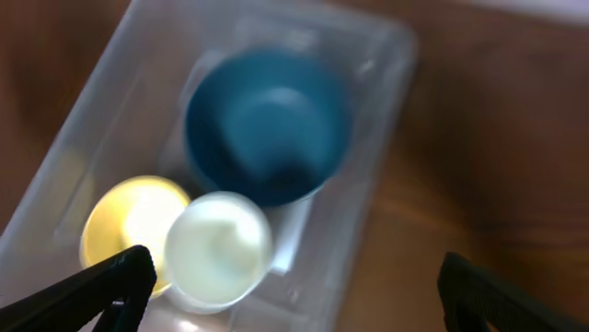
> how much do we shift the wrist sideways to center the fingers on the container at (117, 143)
left 0.247 m
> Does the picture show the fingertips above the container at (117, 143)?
no
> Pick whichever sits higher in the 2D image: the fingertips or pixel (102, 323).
the fingertips
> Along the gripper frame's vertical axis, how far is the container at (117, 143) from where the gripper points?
down 0.075 m
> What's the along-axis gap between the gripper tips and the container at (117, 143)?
0.318 m
